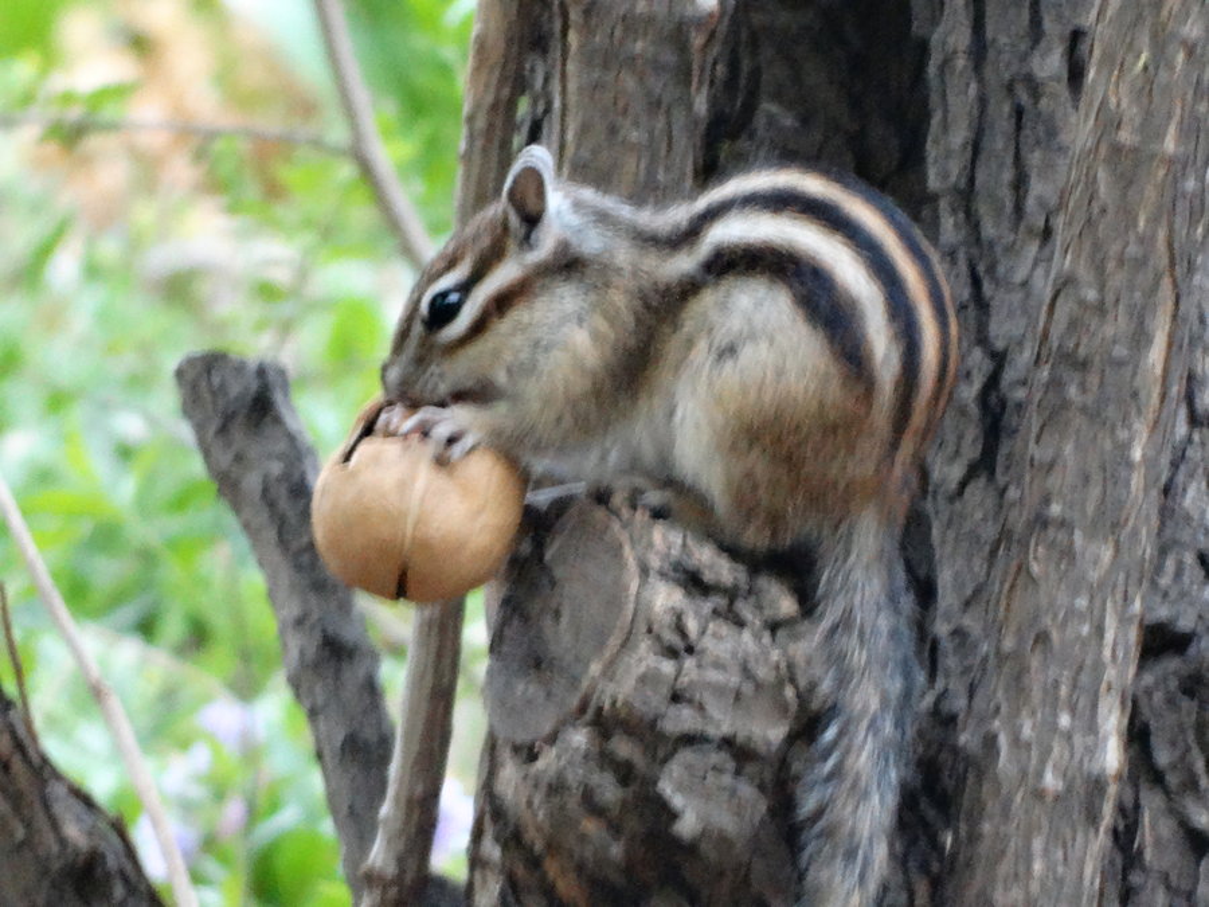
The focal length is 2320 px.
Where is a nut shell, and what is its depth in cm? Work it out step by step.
Location: (413, 516)
Endpoints: (310, 503), (515, 530)
Size in the image = sqrt((515 - 310)^2 + (530 - 503)^2) = 207 px
Physical size ≈ 3.3 cm
Depth = focal length * physical size / size in the image = 2320 * 3.3 / 207 = 37.0 cm
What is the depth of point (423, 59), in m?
0.537
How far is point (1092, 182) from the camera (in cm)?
35.4
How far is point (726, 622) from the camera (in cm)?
36.0
